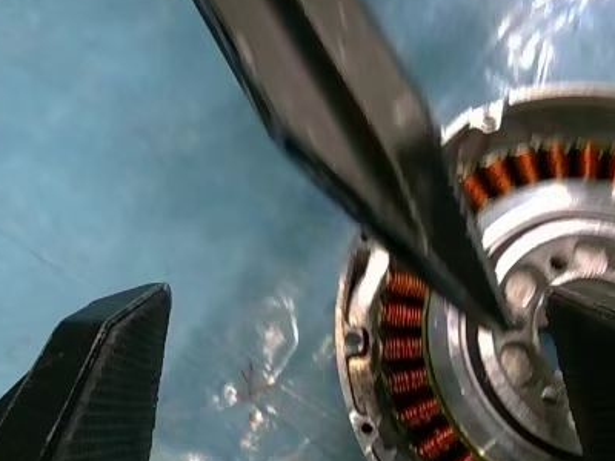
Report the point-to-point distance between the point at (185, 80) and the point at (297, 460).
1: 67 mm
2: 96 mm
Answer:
2
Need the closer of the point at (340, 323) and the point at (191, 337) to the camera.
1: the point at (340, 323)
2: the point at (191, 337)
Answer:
1
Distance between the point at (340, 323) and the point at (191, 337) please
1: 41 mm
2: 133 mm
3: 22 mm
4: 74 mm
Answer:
1
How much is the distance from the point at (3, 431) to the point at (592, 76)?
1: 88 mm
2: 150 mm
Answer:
2
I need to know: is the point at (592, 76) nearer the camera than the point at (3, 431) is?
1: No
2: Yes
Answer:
1
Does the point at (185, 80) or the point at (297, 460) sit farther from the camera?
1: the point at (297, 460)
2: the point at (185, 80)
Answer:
2
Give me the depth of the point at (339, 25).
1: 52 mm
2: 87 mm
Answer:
2
